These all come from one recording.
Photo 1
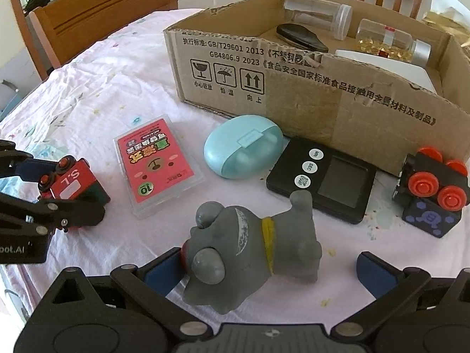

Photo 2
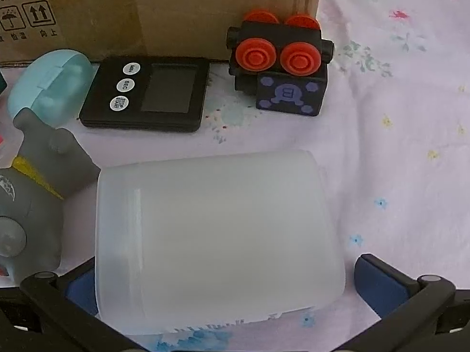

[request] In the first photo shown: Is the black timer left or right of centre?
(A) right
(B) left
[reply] A
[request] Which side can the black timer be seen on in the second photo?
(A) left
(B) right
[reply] A
